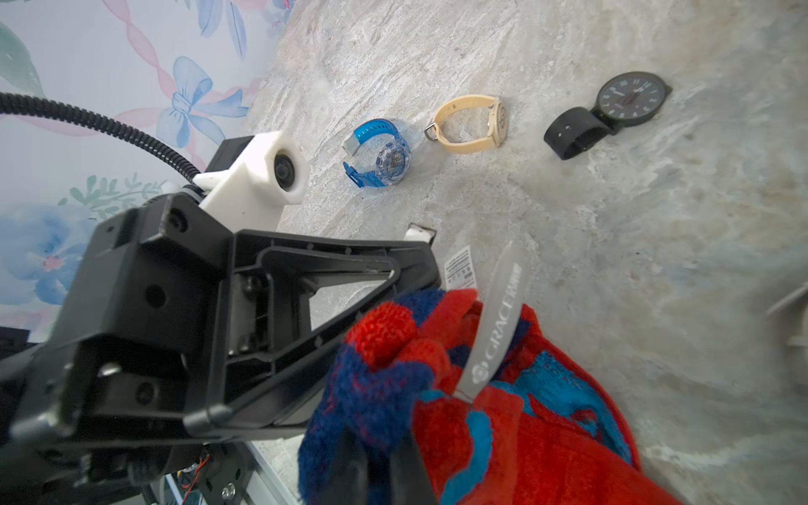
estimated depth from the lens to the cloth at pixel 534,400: 18.6 cm
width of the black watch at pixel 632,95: 3.2 cm
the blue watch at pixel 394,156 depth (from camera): 28.3 cm
